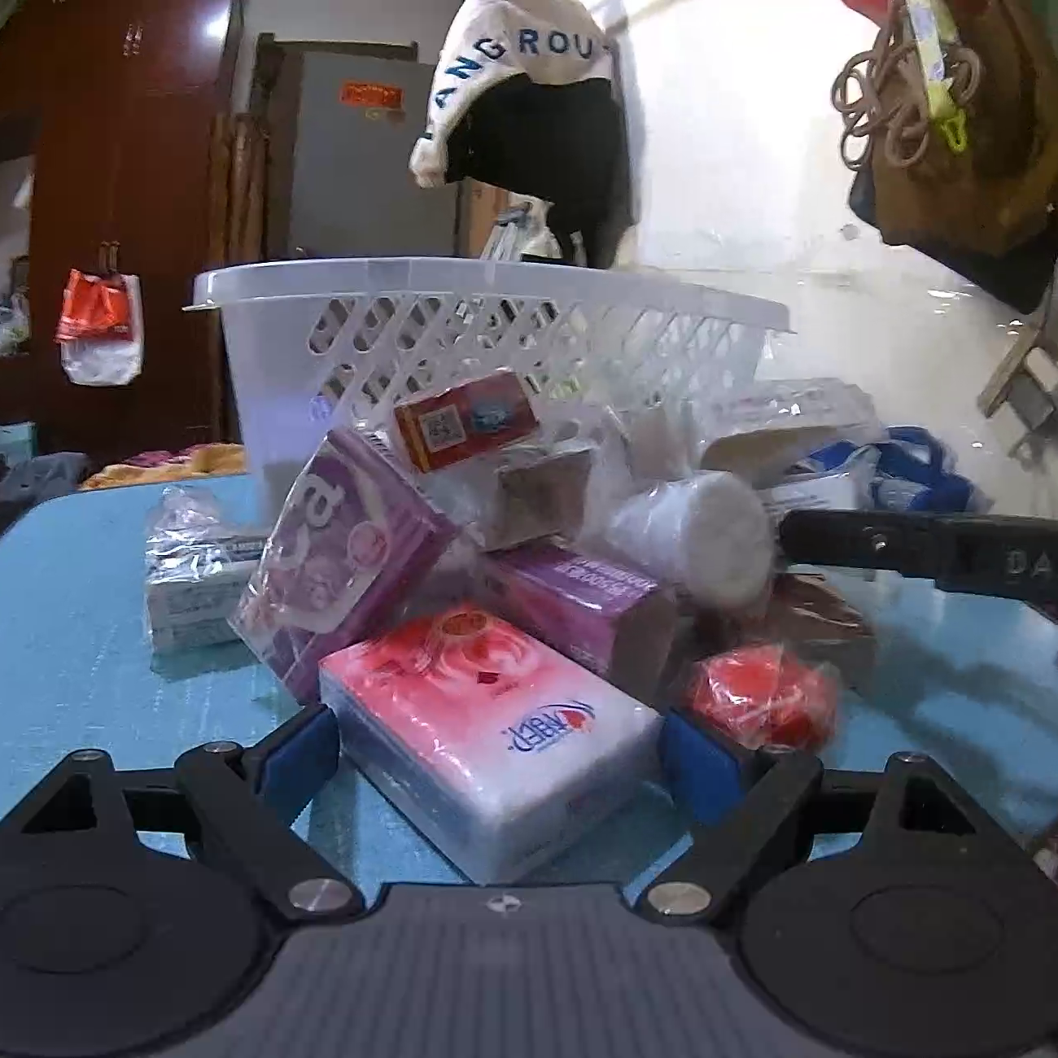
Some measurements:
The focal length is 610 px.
Judged by actual dimensions rather than image size, the smaller of the orange box @ (465, 417) and the purple box @ (343, 553) is the orange box.
Considering only the image's vertical axis, the way the white roll @ (702, 537) lies from the white slotted basket @ (500, 327) is down.
Since the purple box @ (343, 553) won't move, the white roll @ (702, 537) must go to the left in the image to meet it.
The white slotted basket @ (500, 327) is placed, relative to the white roll @ (702, 537), to the left in this shot.
